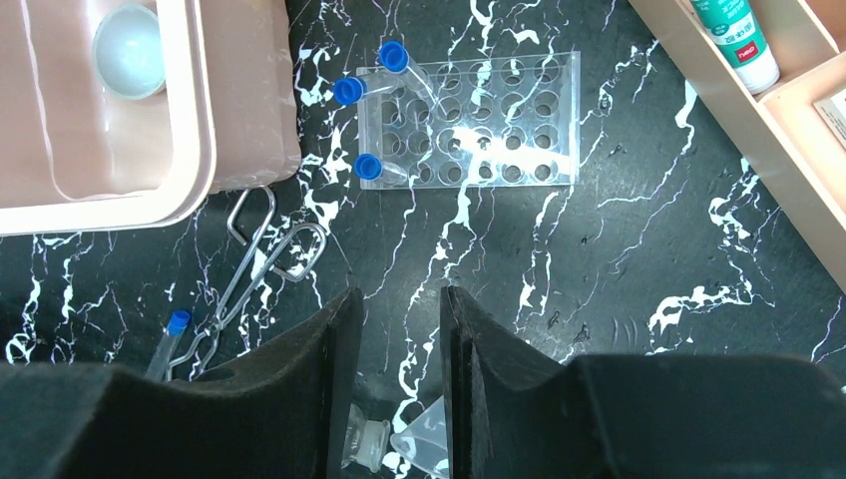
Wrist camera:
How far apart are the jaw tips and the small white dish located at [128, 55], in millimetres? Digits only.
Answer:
307
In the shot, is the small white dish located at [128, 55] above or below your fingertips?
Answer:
above
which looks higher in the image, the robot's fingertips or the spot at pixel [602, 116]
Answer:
the spot at pixel [602, 116]
